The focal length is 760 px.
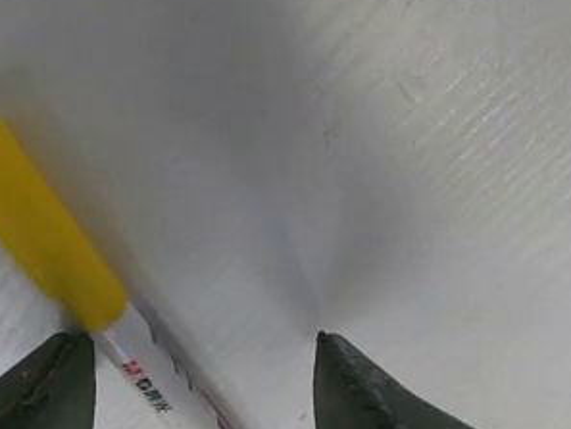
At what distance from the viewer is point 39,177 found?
12.5cm

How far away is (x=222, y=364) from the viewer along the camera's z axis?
0.156 m

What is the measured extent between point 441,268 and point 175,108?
0.208 feet

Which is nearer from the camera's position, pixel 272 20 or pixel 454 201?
pixel 272 20

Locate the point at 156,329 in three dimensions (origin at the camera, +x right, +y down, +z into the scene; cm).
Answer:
(-2.6, 2.3, 14.9)

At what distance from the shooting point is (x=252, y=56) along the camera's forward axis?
124 millimetres

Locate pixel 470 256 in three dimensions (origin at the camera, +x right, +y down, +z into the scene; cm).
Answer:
(3.6, 0.9, 15.4)

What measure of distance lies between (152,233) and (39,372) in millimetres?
35

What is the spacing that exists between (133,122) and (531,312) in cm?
9.4

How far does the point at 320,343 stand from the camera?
0.150m

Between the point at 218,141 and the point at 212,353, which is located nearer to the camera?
the point at 218,141

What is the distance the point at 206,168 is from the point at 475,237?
0.182 ft

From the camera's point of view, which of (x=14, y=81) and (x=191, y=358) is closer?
(x=14, y=81)

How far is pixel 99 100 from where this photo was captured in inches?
4.82

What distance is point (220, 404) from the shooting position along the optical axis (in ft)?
0.531

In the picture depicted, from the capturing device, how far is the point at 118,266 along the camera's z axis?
13.9 cm

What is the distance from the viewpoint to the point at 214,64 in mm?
123
